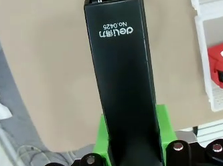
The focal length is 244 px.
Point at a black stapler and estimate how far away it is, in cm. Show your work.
Position in the image: (123, 79)
Edges: (98, 89), (153, 83)
Apparent size = sqrt((153 - 98)**2 + (89 - 83)**2) = 55 px
Actual size ~ 2.6 cm
Distance = focal length * actual size / apparent size = 244 * 2.6 / 55 = 11.5 cm
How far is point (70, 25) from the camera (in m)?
0.505
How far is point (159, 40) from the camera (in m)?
0.523
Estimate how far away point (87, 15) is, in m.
0.106
